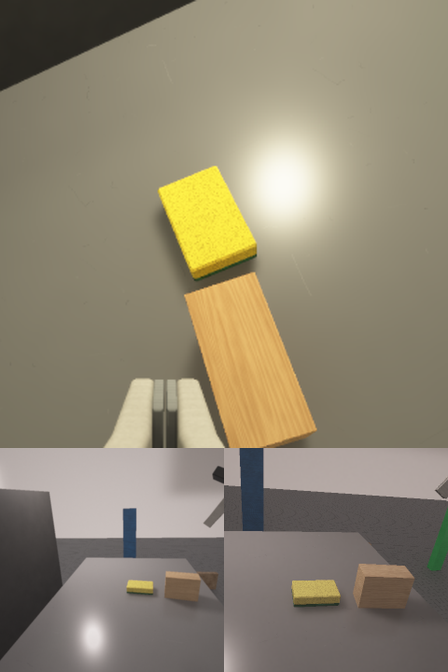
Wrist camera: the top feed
Between pixel column 52, row 194 and the sponge at column 206, row 224, the object deeper in the scene is pixel column 52, row 194.
The camera is separated from pixel column 332, row 150 by 465 mm.
Pixel column 393, row 436 is at a depth of 335 mm.
In terms of distance to the camera, between pixel column 381, row 259 and the block at column 249, row 367 the larger belongs to pixel column 381, row 259.
The z-distance from the camera to pixel column 31, row 387 is 371 mm.
From the sponge at column 206, row 224 to the block at column 249, row 367 it is 154 mm.
Looking through the camera, pixel column 348, row 117 is about 483 mm away.
